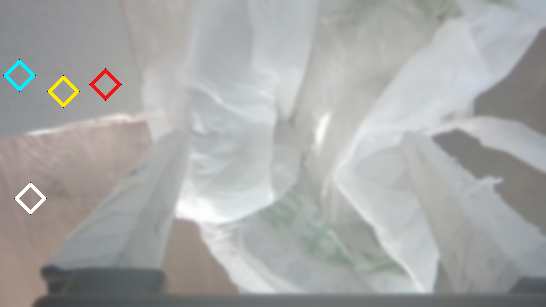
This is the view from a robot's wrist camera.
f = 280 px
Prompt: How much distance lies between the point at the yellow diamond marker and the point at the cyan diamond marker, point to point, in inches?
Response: ~1.8in

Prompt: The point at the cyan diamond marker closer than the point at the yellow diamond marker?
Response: yes

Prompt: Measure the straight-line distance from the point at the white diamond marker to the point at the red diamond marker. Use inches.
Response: ~14.9in

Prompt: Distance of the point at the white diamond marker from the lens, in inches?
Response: ~21.7in

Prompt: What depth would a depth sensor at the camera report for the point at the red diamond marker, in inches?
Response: ~14.2in

